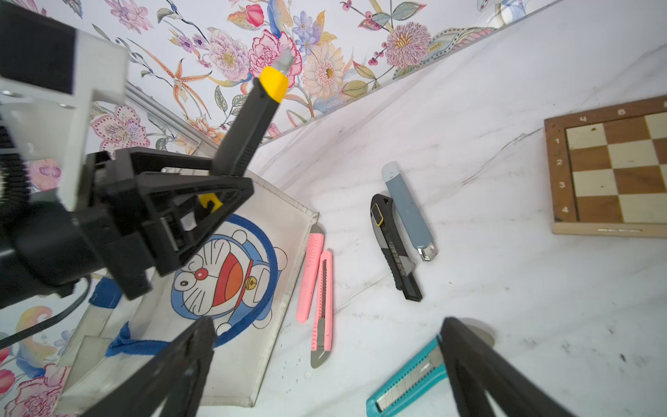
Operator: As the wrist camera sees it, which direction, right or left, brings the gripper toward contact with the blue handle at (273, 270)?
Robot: Left.
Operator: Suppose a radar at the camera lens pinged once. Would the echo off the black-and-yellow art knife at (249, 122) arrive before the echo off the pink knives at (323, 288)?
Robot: Yes.
